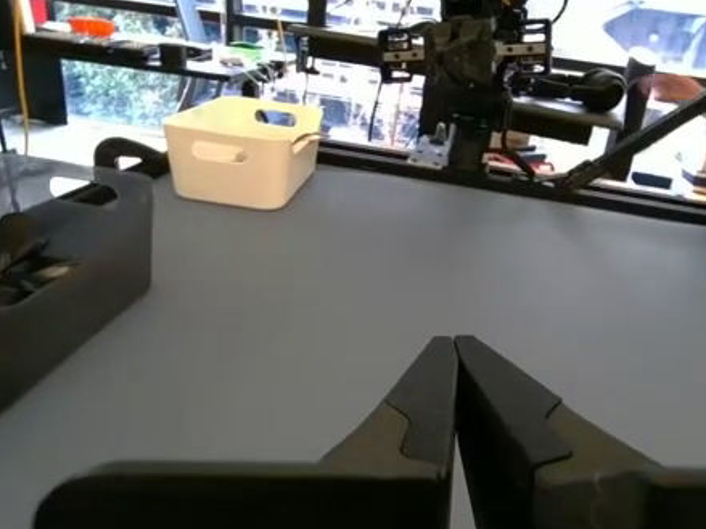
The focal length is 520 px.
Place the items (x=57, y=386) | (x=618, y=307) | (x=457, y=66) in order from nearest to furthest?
1. (x=57, y=386)
2. (x=618, y=307)
3. (x=457, y=66)

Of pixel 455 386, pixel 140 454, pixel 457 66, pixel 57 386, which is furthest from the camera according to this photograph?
pixel 457 66

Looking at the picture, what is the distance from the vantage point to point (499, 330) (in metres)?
0.401

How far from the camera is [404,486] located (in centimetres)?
3.5

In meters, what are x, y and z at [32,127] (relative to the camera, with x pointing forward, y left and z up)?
(3.419, 1.981, 0.851)

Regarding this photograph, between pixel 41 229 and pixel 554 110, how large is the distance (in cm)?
95.3

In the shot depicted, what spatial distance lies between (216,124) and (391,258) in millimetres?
325

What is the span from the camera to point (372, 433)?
0.065 m

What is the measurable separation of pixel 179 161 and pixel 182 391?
1.025ft

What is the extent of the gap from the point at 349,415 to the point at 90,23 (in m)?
2.591

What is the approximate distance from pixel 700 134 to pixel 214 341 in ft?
2.399

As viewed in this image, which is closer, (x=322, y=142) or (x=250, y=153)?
(x=250, y=153)

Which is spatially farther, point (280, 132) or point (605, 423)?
point (280, 132)

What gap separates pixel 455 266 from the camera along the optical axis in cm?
49.3

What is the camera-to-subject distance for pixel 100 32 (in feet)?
7.487

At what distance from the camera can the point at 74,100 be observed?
343.5cm

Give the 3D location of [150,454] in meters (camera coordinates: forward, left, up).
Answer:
(0.277, 0.103, -0.098)

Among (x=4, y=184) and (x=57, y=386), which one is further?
(x=4, y=184)

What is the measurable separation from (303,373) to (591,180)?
52.6cm

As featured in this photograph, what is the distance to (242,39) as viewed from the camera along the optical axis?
3228 mm

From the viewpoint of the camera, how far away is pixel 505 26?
0.538 metres

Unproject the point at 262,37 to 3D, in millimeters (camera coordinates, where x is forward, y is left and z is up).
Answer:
(3196, 535, 1368)

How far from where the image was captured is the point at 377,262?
48.7cm
